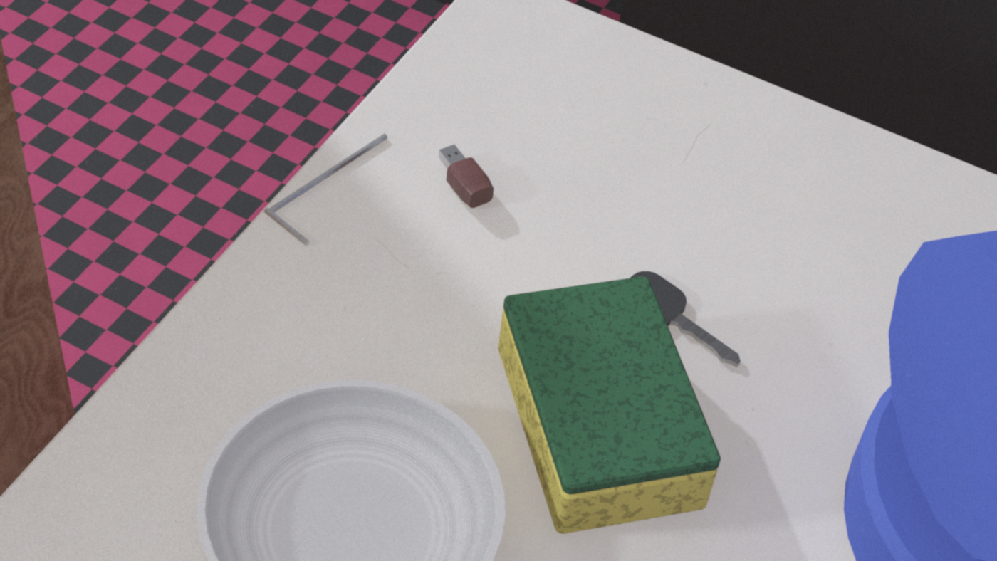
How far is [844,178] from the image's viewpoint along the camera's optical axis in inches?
29.86

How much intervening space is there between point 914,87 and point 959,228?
1.129 ft

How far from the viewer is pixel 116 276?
156.5 cm

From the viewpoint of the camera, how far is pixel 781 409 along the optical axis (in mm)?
668

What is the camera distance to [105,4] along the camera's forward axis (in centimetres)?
181.9

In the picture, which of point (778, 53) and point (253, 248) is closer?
point (253, 248)

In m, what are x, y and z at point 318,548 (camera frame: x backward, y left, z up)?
(-0.604, 0.066, -0.098)

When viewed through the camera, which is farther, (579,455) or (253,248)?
(253,248)

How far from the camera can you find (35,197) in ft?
5.33

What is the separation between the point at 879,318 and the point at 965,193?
9.4 centimetres

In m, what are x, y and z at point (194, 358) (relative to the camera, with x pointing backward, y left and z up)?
(-0.662, 0.122, -0.031)

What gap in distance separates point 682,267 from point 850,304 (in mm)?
73

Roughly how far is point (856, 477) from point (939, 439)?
5.8 centimetres

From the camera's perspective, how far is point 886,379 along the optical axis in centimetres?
68.2

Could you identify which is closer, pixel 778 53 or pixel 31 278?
pixel 778 53

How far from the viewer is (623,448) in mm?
608

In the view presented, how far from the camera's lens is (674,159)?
2.487 ft
